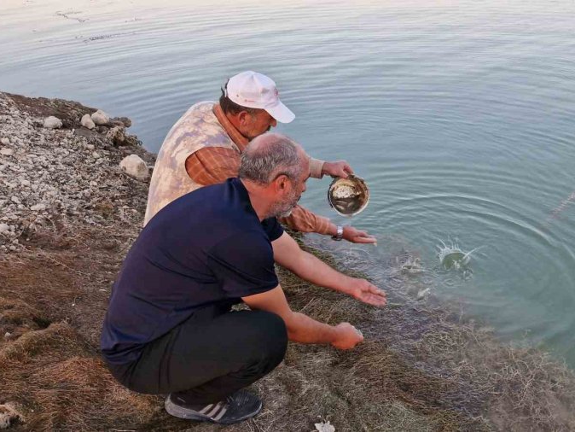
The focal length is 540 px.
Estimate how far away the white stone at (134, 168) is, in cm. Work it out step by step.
Edges: (124, 157), (147, 178)
True span ~ 36.4 cm
Span in the image = sqrt((147 - 124)**2 + (178 - 157)**2) = 31 px
Distance from the camera = focal length * true span / span in the image = 540 * 36.4 / 31 = 634.1 cm
